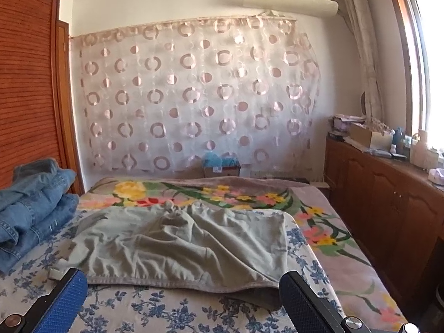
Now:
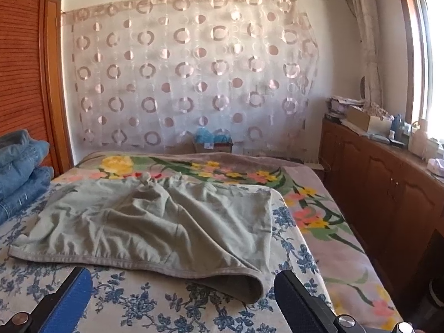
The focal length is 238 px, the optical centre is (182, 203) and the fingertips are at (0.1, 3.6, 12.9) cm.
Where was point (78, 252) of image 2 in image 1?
[118, 274]
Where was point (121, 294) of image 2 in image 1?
[163, 309]
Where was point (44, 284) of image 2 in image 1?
[88, 304]
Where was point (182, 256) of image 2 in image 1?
[213, 275]
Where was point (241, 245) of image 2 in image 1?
[263, 263]
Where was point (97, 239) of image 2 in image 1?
[134, 262]
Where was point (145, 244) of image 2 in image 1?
[179, 266]
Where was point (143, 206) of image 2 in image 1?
[173, 232]
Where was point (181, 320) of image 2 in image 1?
[218, 328]
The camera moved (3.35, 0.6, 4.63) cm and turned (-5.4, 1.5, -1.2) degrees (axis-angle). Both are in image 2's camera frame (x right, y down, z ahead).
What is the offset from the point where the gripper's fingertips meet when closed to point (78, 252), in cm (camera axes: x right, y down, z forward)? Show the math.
Same point in image 1: (118, 274)
Lens distortion: too large to triangulate
Depth by eye ~ 29.3 cm
Right of the camera ~ -14.1 cm
Down from the camera ~ 6.6 cm
From the fingertips = (right, down, depth) - fingertips = (-14.1, 6.6, 29.3) - (0.1, 3.6, 12.9) = (-14.2, 3.0, 16.4) cm
Would the fingertips close on that exact spot? no
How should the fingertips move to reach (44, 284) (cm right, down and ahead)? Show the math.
Same point in image 1: (88, 304)
Lens distortion: too large to triangulate
Depth by eye ~ 24.9 cm
Right of the camera ~ -17.3 cm
Down from the camera ~ 10.2 cm
From the fingertips = (right, down, depth) - fingertips = (-17.3, 10.2, 24.9) - (0.1, 3.6, 12.9) = (-17.4, 6.6, 12.0) cm
Would the fingertips close on that exact spot? no
